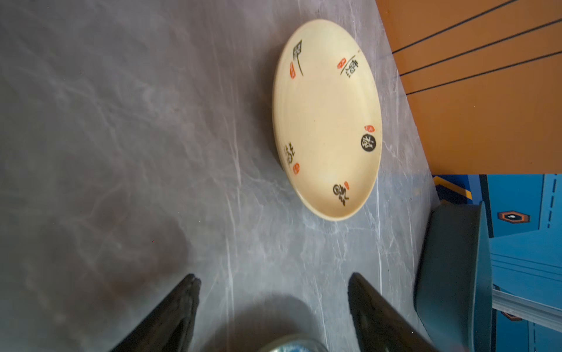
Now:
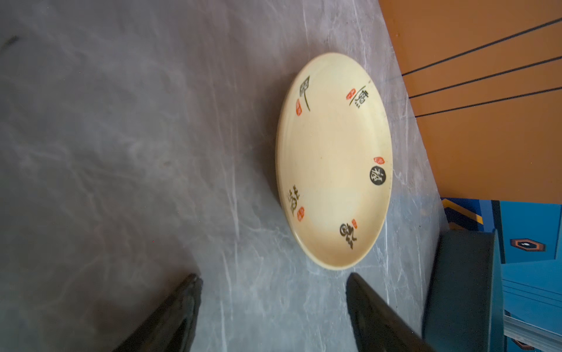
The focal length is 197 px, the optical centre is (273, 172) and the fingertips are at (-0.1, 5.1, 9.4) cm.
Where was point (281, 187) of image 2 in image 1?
[278, 142]
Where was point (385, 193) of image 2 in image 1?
[375, 159]
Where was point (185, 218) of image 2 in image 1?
[193, 161]
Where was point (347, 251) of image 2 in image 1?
[340, 207]
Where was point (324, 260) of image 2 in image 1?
[319, 210]
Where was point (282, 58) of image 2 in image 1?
[276, 24]
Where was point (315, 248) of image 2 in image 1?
[311, 199]
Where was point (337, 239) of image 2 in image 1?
[330, 196]
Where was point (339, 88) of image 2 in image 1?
[331, 56]
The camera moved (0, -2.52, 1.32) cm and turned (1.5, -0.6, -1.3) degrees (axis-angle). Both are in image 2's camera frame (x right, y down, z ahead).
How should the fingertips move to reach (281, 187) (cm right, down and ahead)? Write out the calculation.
In image 1: (278, 142)
Lens distortion: small, but non-square pixels can throw off triangulation
Depth by eye ≈ 10.8 cm
Right of the camera = (x - centre x) × depth / focal length = (281 - 273) × 10.8 / 197 = 0.4 cm
Down from the camera = (y - centre y) × depth / focal length = (187 - 172) × 10.8 / 197 = 0.8 cm
Offset = (right, down, depth) - fingertips = (0.4, 0.8, 10.8) - (-0.1, 5.1, 9.4) = (0.5, -4.3, 1.4) cm
If I closed now, would that point be between the fingertips? no
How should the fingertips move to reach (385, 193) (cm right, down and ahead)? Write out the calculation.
In image 1: (375, 159)
Lens distortion: small, but non-square pixels can throw off triangulation
Depth by eye ≈ 20.0 cm
Right of the camera = (x - centre x) × depth / focal length = (385 - 273) × 20.0 / 197 = 11.4 cm
Down from the camera = (y - centre y) × depth / focal length = (193 - 172) × 20.0 / 197 = 2.1 cm
Offset = (right, down, depth) - fingertips = (11.4, 2.1, 20.0) - (-0.1, 5.1, 9.4) = (11.5, -3.0, 10.6) cm
If I closed now, would that point be between the fingertips? no
